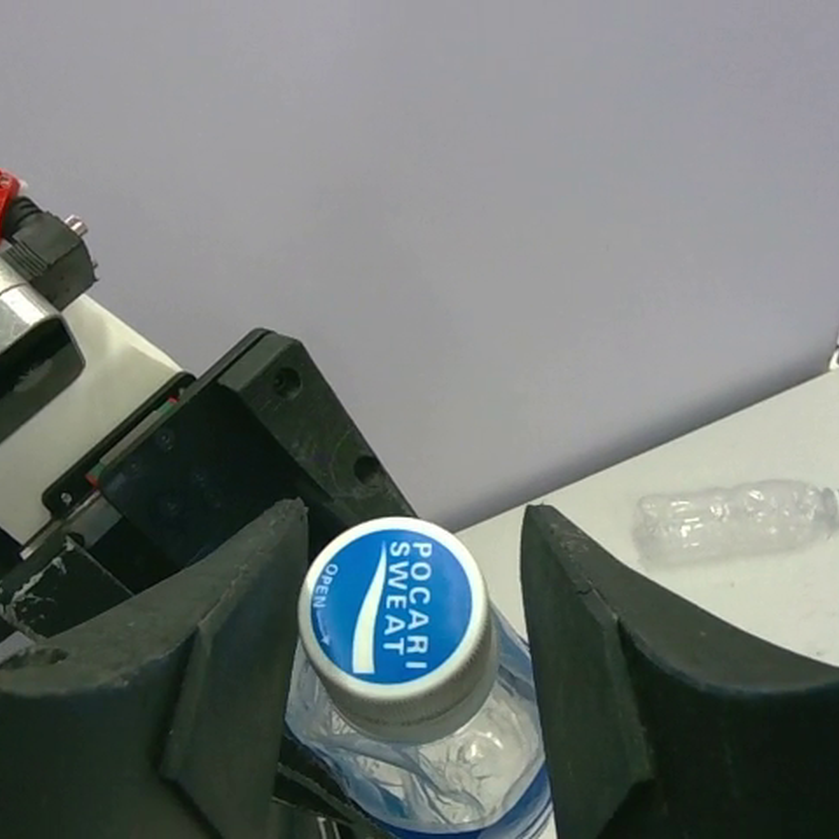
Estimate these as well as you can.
- Suppose someone pokes the bottle at (762,516) so it slides right in the picture; does it go away from the centre or toward the centre of the frame?
- away from the centre
- To make the cap at (397,633)'s bounding box enclose the bottle at (762,516) as well, do you extend it on the right or left side?
- right
- For the sentence 'the cap at (397,633) is ___ than the bottle at (762,516)', which word would give a wrong statement, smaller or bigger?
- bigger
